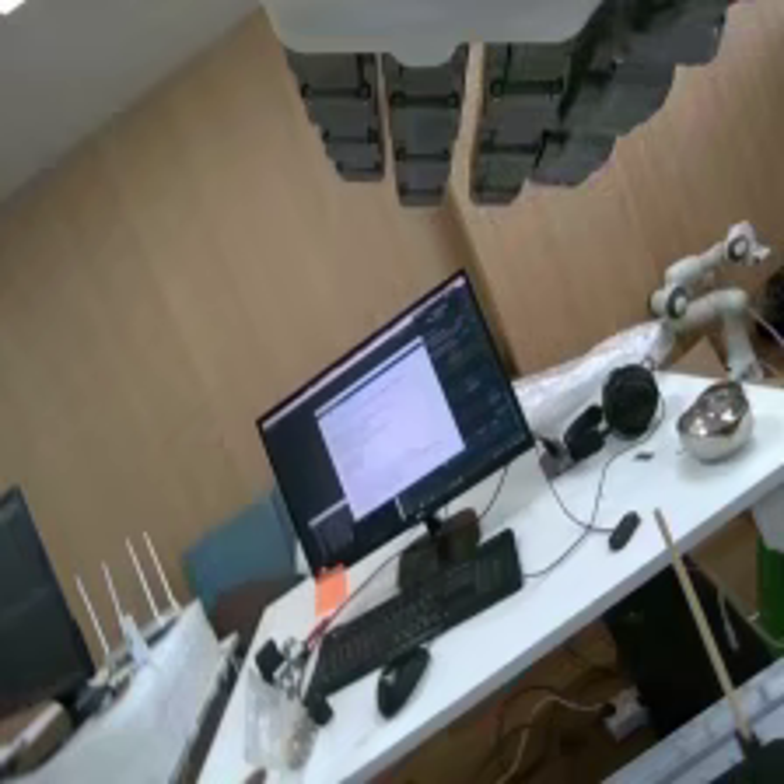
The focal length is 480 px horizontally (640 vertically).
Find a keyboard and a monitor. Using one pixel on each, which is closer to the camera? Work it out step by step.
Keyboard: at (460, 593), depth ~ 88.0 cm
Monitor: at (425, 411), depth ~ 106.0 cm
Compare the depths: 88.0 < 106.0
Closer: keyboard
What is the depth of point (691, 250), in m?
2.712
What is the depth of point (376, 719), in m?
0.755
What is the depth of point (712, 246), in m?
2.713
